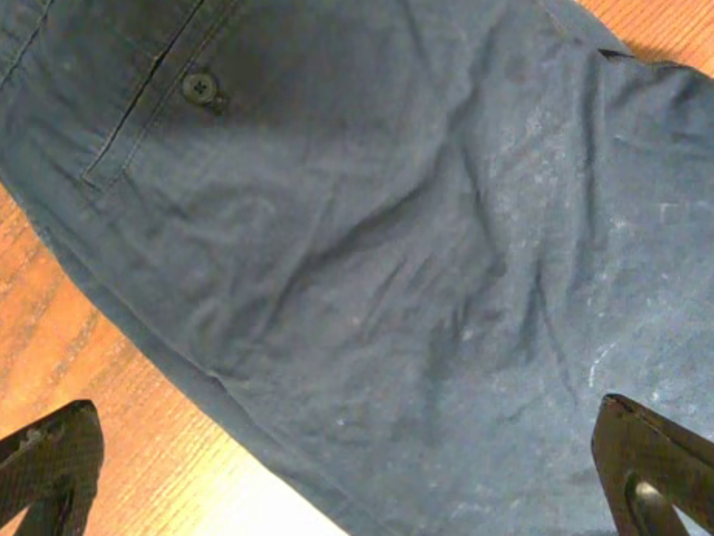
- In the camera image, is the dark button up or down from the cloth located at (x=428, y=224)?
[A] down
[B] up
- B
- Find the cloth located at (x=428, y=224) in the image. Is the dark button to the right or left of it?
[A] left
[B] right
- A
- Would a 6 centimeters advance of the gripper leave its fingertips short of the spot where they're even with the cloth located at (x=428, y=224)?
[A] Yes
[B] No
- A
